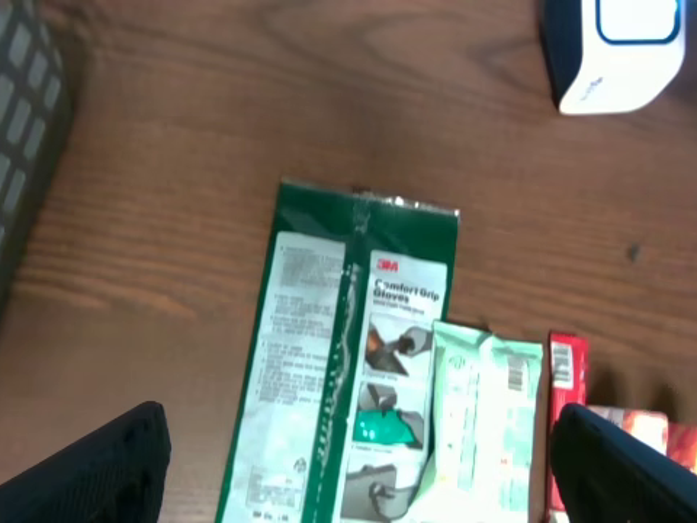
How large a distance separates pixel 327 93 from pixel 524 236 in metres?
0.197

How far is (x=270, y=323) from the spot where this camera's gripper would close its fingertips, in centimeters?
23.8

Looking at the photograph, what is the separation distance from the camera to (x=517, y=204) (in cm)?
38.1

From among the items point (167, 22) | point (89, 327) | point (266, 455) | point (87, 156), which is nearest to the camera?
point (266, 455)

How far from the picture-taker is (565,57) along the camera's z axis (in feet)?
1.243

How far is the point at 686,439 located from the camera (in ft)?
1.029

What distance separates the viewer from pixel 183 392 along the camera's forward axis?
0.320 meters

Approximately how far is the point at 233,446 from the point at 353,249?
15.8 centimetres

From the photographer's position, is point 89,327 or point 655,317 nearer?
point 89,327

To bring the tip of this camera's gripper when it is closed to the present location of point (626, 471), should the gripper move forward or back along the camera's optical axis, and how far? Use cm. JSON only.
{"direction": "back", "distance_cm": 2.8}

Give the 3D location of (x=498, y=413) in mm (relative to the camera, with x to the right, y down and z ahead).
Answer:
(102, 103, 316)

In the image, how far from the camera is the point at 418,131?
0.387 m

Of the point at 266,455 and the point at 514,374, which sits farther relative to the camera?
the point at 514,374

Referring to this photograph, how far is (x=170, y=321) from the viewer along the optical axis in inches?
13.00

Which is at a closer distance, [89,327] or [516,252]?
[89,327]

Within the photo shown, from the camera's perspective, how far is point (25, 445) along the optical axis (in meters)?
0.303

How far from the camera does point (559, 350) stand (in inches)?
13.82

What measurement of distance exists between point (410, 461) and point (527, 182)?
23.7 centimetres

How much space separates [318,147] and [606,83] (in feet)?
0.769

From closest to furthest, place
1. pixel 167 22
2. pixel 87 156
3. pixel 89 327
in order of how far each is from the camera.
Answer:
pixel 89 327
pixel 87 156
pixel 167 22

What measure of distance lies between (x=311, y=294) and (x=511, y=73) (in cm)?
26.5

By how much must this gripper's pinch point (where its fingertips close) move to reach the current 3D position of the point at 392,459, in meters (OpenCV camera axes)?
(0.029, 0.098, 0.216)

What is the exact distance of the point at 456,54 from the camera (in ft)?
1.340

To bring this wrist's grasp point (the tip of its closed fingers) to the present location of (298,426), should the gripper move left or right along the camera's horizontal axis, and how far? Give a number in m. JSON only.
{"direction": "left", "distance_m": 0.033}

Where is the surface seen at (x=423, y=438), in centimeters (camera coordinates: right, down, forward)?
(5.1, 11.9, 31.7)

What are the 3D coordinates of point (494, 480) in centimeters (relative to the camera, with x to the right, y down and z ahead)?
(9.5, 14.2, 30.3)
